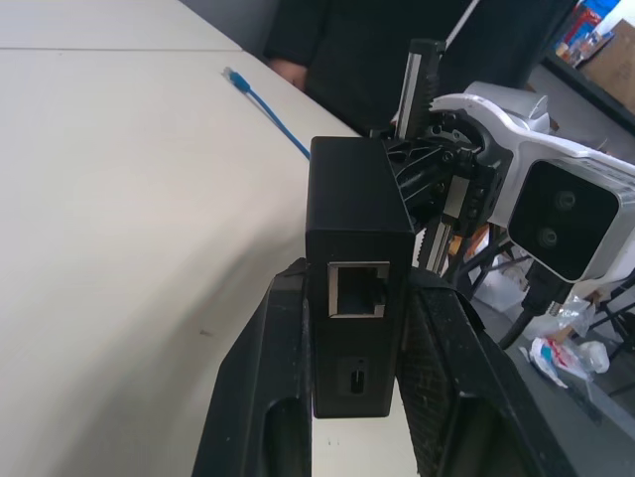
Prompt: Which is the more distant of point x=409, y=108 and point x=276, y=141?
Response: That would be point x=276, y=141.

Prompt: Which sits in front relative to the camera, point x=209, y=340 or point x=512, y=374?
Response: Point x=512, y=374 is closer.

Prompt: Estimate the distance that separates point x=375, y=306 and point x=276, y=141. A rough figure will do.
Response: Somewhere around 382 millimeters.

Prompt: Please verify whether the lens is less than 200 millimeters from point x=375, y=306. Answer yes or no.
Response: Yes

